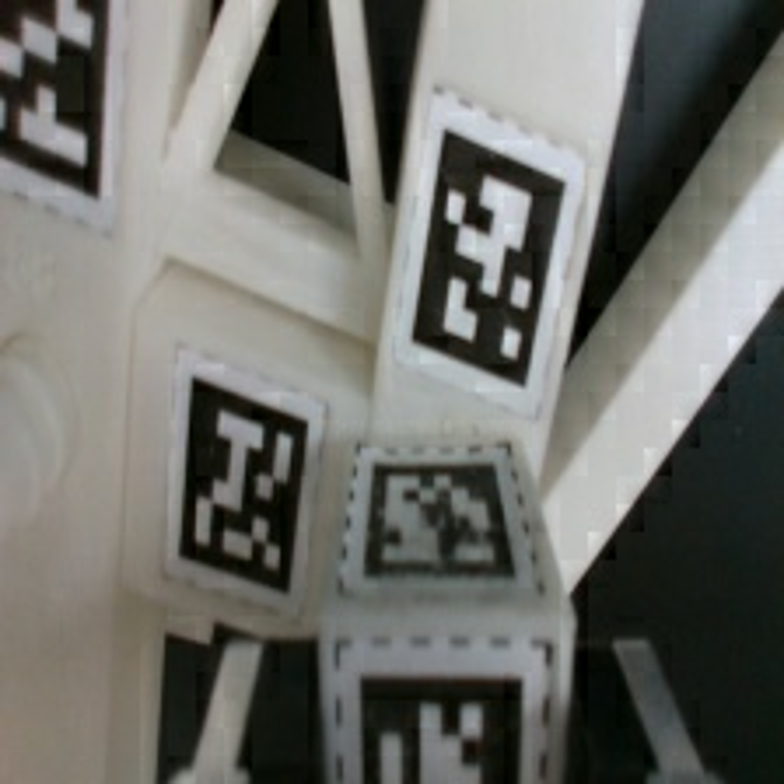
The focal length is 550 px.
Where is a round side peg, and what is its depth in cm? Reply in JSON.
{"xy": [36, 397], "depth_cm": 9.3}
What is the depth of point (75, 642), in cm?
10.5
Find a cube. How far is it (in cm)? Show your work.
Location: (446, 621)
Opposite edges: (323, 614), (572, 614)
Apparent size = 572 - 323 = 249 px
Actual size ≈ 3.0 cm
Distance = focal length · actual size / apparent size = 550 · 3.0 / 249 = 6.6 cm
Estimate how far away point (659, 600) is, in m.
0.219
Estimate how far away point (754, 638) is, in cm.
22.2
